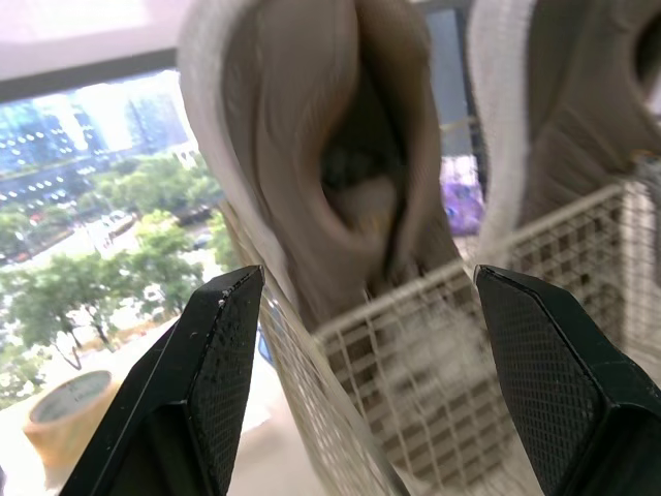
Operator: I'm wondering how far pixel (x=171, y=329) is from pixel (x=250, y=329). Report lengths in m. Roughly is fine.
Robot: About 0.02 m
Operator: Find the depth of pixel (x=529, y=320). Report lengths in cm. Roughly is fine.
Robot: About 8 cm
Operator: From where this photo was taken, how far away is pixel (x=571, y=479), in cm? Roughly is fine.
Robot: About 6 cm
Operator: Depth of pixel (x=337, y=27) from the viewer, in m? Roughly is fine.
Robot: About 0.11 m
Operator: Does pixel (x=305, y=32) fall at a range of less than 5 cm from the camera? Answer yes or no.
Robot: No
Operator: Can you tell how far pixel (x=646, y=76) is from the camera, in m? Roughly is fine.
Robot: About 0.18 m
